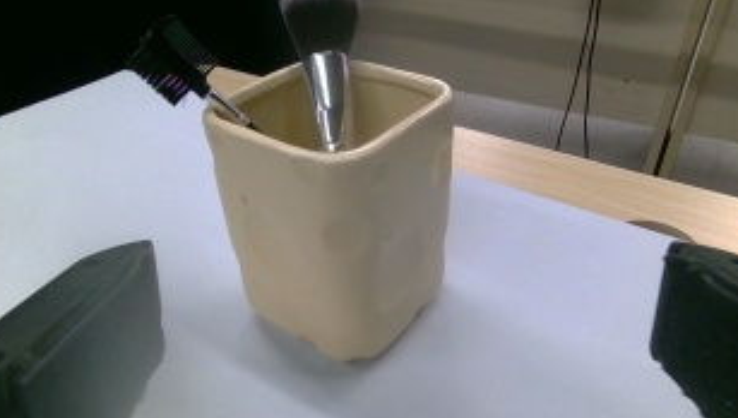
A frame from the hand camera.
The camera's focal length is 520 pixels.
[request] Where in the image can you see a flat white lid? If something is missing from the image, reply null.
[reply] null
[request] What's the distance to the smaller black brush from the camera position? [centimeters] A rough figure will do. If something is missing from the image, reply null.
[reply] ~19 cm
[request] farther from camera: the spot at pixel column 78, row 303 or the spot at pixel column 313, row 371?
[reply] The spot at pixel column 313, row 371
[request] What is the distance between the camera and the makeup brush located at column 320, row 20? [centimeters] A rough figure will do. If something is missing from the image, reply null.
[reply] ~22 cm
